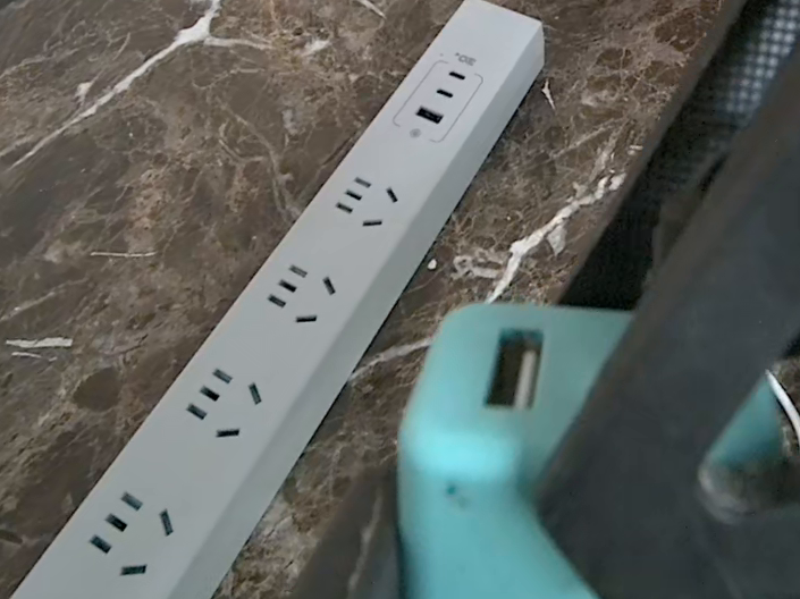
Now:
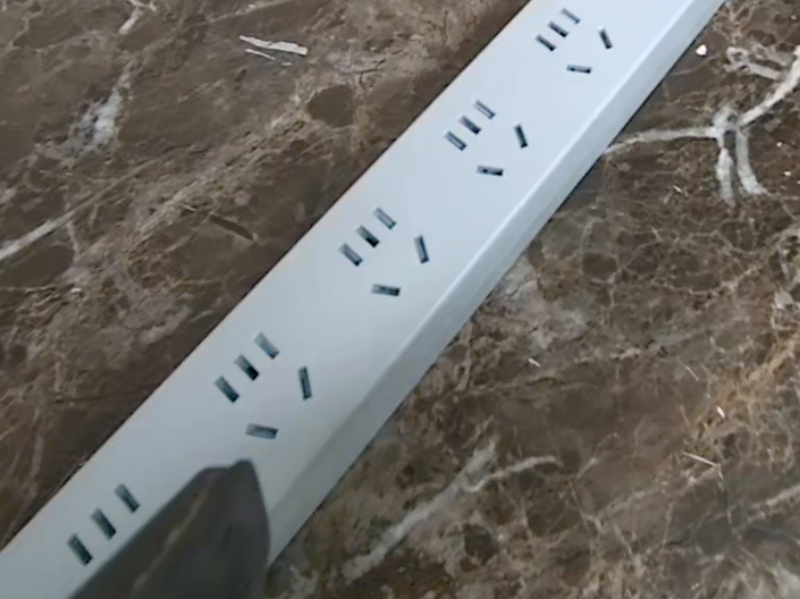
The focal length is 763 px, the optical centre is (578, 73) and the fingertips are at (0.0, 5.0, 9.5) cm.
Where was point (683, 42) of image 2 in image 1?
[411, 264]
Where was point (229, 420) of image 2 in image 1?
out of view
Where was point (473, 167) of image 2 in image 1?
[212, 433]
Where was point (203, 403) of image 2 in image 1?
out of view
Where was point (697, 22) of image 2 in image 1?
[421, 244]
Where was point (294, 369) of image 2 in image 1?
out of view
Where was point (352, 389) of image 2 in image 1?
out of view
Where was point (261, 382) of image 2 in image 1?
out of view
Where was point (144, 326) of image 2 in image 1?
out of view
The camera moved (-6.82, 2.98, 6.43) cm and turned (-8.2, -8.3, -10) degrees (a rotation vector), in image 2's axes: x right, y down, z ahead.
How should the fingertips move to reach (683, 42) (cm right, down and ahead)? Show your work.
In image 1: (411, 264)
Lens distortion: small
With the camera's turn undone = (411, 264) rotated by (8.2, 8.3, 10) degrees = (506, 128)
Disparity in x = 506 − 683 = -177 px
Pixels from centre = 506 − 578 = -72 px
Depth = (focal length × move right − pixels from centre × move ahead) ÷ disparity = (763 × (-6.82) − (-72) × 6.43) ÷ (-177) = (-5203.66 − (-462.96)) ÷ (-177) = -4740.7 ÷ (-177) = 26.8 cm
Right of the camera = (x − centre x) × depth ÷ focal length = (683 − 578) × 26.8 ÷ 763 = 3.7 cm
Down from the camera = (y − centre y) × depth ÷ focal length = (42 − 73) × 26.8 ÷ 763 = -1.1 cm
From the fingertips = (right, down, depth) − fingertips = (3.7, -1.1, 26.8) − (0.0, 5.0, 9.5) = (3.7, -6.1, 17.3) cm
Between the fingers? no
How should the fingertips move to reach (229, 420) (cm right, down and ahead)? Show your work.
In image 1: out of view, so can't triangulate
Depth by eye ≈ 18.9 cm
Right of the camera ≈ -8.6 cm
Down from the camera ≈ 8.1 cm
From the fingertips = (right, down, depth) − fingertips = (-8.6, 8.1, 18.9) − (0.0, 5.0, 9.5) = (-8.6, 3.1, 9.4) cm
Between the fingers? no
